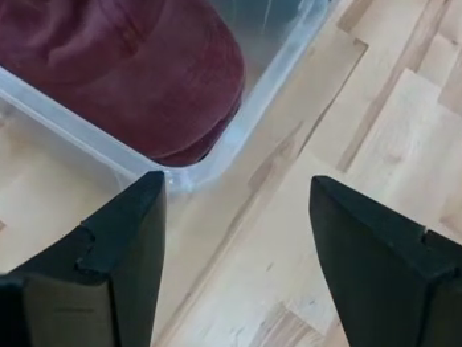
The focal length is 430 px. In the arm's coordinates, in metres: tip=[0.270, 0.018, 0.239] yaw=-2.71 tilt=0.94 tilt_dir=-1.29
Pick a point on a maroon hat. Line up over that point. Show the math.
Maroon hat: at (126, 49)
Where the gripper would land: (154, 325)
Gap right in the picture ≈ -0.040 m
Gap up in the picture ≈ 0.158 m
Picture right, in the arm's axes = (cos(yaw), sin(yaw)) = (cos(-2.71), sin(-2.71)) = (-0.908, -0.418)
Picture up, in the arm's axes = (-sin(yaw), cos(yaw)) = (0.418, -0.908)
Move = gap right × picture right + gap up × picture up = -0.040 × (-0.908, -0.418) + 0.158 × (0.418, -0.908) = (0.102, -0.127) m
Goal = tip + move = (0.270, 0.018) + (0.102, -0.127) = (0.372, -0.109) m
Length of the move = √(0.102² + (-0.127)²) = 0.163 m
Lined up to begin with (within 0.02 m)? 0.163 ≥ 0.02, so no
